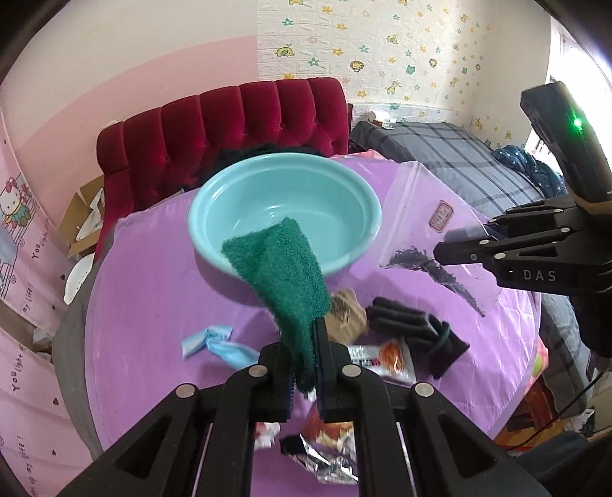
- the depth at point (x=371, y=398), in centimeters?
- Seen from the camera, point (x=371, y=398) lies at a depth of 5.9 cm.
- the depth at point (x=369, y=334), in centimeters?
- Seen from the camera, point (x=369, y=334) lies at a depth of 30.0 cm.
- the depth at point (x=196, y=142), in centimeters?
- Seen from the camera, point (x=196, y=142) lies at a depth of 84.2 cm.
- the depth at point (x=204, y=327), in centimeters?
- Seen from the camera, point (x=204, y=327) lies at a depth of 29.5 cm.
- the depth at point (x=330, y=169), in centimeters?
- Seen from the camera, point (x=330, y=169) lies at a depth of 38.0 cm.
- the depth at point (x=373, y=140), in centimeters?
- Seen from the camera, point (x=373, y=140) lies at a depth of 115.4 cm.
